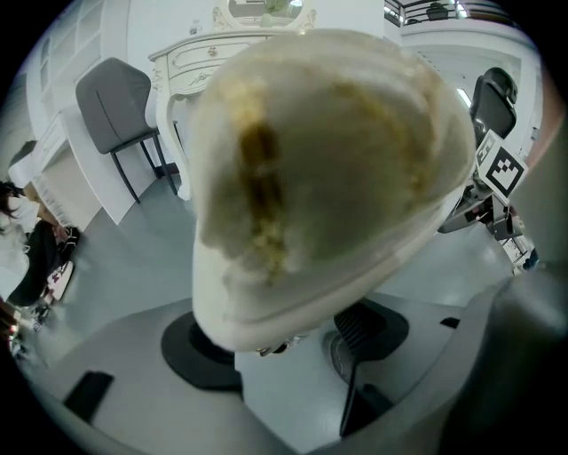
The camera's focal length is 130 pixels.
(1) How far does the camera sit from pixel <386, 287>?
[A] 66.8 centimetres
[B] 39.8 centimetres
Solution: [B]
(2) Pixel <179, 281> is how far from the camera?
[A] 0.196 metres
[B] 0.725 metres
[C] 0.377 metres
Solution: [C]
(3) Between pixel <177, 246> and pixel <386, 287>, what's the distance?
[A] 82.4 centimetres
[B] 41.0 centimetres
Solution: [A]
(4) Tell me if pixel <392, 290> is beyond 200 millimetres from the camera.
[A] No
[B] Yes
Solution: [B]
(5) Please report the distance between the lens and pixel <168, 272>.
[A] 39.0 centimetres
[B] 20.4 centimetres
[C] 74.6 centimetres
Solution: [A]
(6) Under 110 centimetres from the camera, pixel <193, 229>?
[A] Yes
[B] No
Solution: [A]
